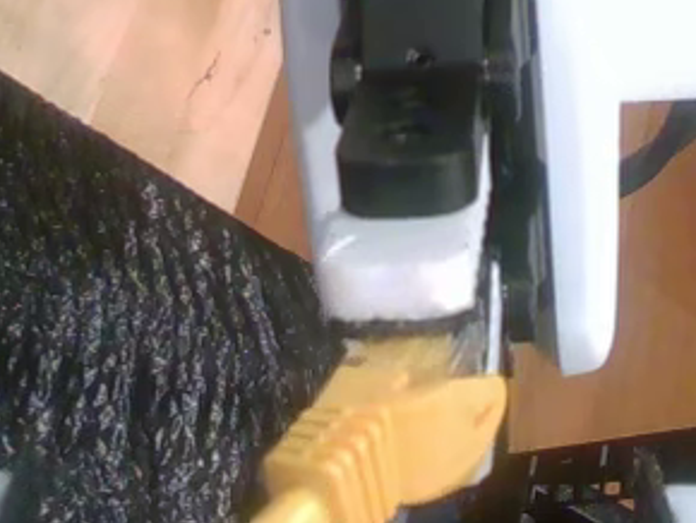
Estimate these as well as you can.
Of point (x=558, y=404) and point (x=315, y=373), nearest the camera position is point (x=315, y=373).
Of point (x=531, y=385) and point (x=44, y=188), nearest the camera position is point (x=44, y=188).
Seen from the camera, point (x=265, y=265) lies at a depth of 63.0 cm.
